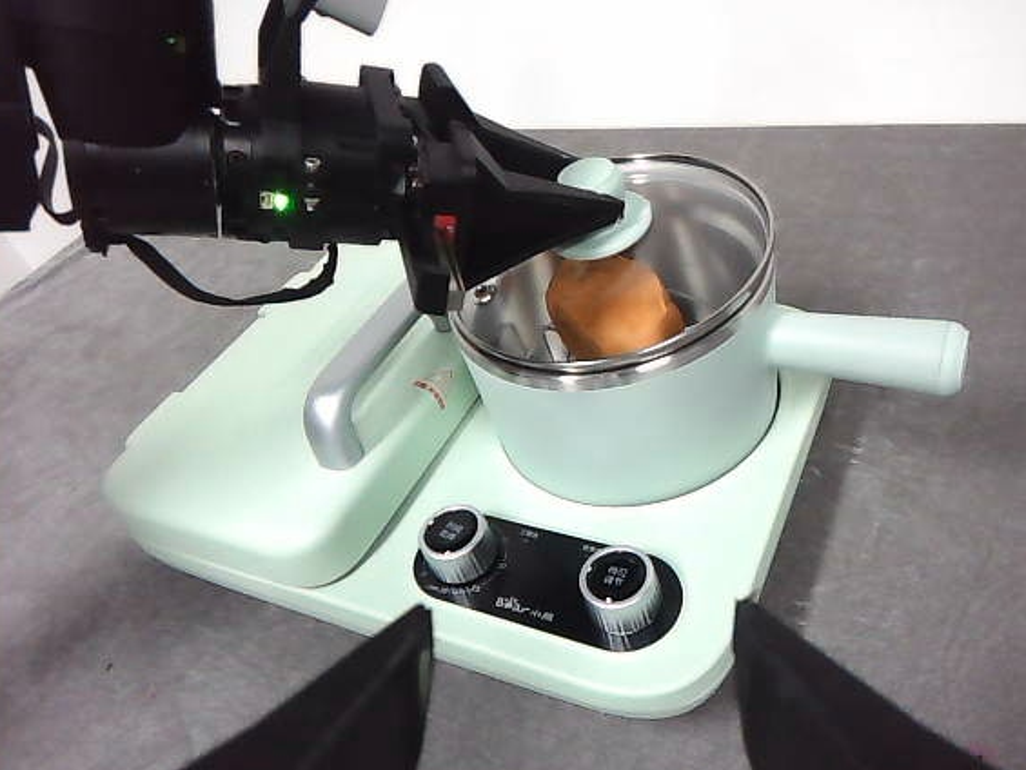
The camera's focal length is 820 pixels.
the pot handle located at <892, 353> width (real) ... 28 mm.
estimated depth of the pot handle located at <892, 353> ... 346 mm.
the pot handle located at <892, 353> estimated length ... 81 mm.
